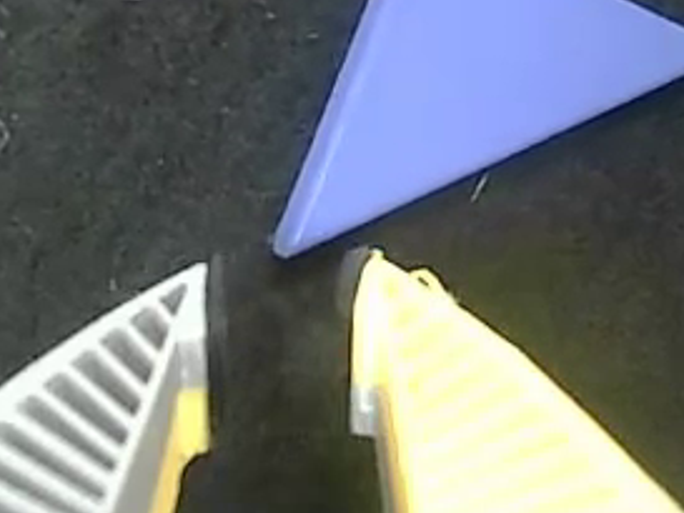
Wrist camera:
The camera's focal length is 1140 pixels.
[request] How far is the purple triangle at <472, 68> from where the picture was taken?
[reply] 5.8 in
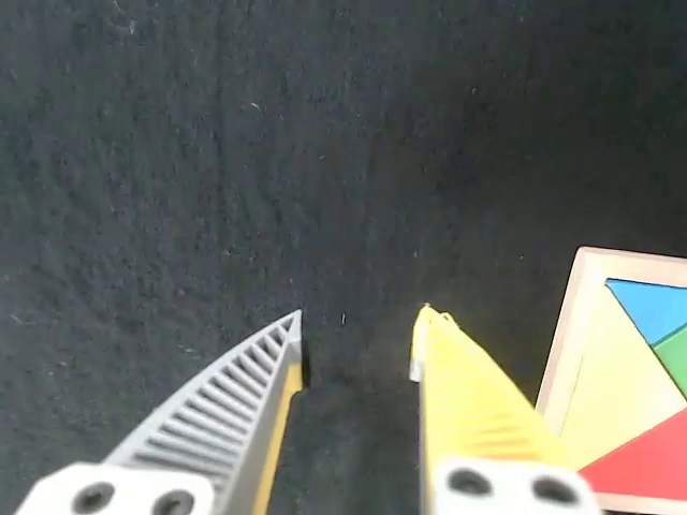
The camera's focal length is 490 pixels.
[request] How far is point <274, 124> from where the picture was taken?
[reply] 7.1 in
